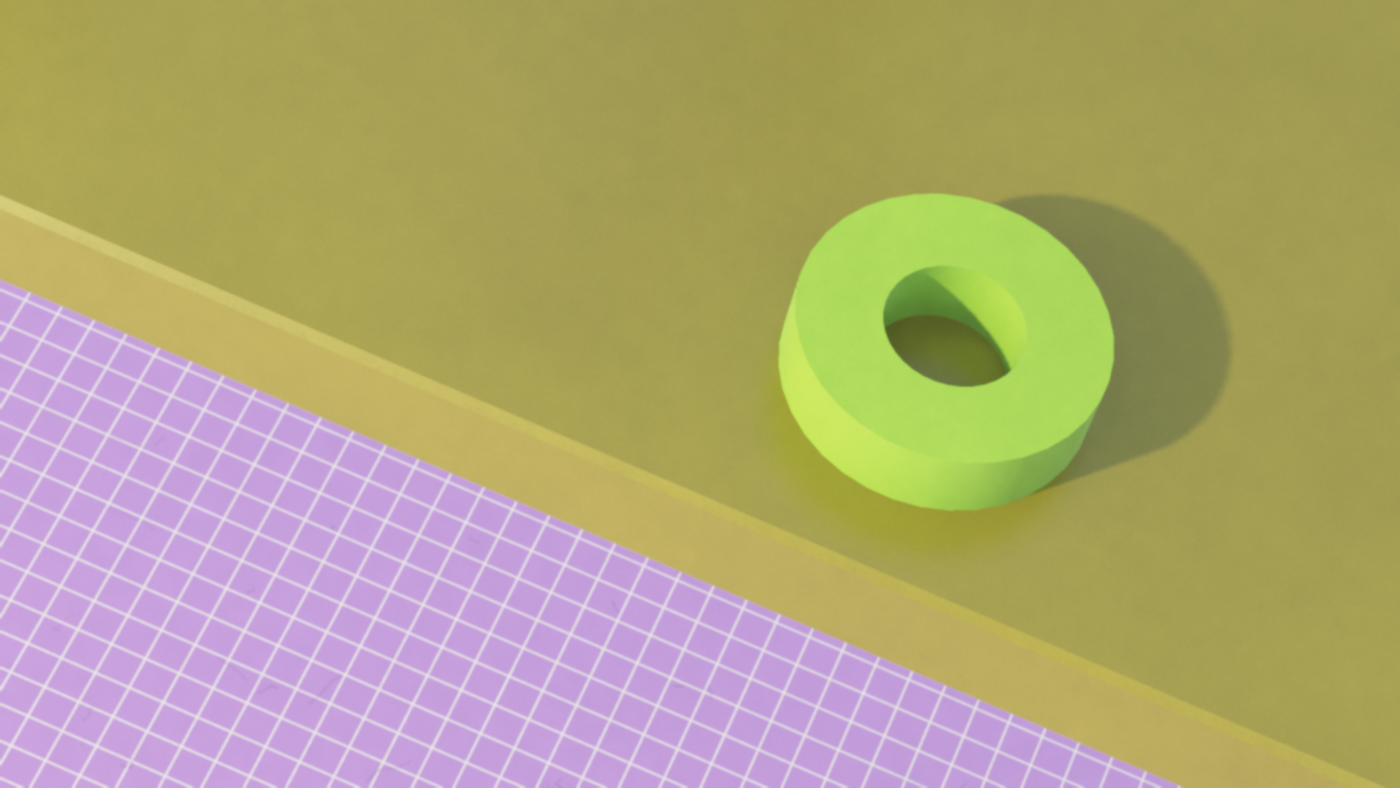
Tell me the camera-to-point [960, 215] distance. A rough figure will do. Somewhere near 98 cm.
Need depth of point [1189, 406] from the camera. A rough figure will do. About 99 cm.
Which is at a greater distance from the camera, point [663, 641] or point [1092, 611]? That's point [663, 641].
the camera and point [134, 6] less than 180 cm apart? yes
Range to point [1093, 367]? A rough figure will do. I'd estimate 97 cm.
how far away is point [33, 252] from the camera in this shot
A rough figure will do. It's about 98 cm away.
